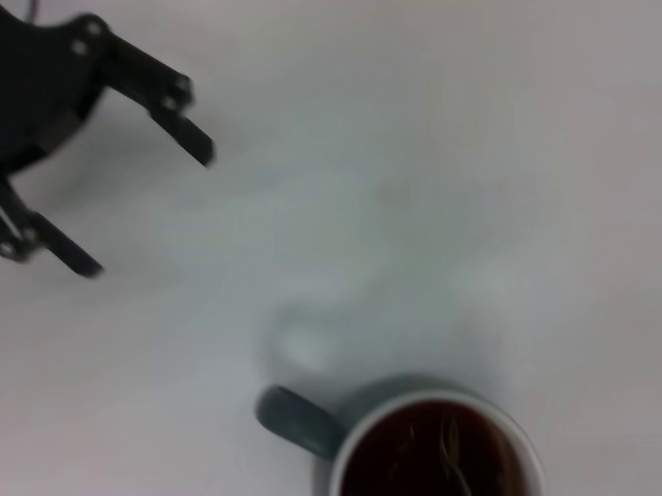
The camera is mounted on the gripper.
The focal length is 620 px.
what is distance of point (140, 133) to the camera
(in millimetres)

341 mm

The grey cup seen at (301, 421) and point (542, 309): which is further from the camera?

point (542, 309)

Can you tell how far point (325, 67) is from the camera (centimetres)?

35.3 cm

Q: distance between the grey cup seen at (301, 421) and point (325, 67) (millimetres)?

202 mm

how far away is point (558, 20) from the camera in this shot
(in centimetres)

36.5 cm

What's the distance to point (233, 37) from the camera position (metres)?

0.355 m

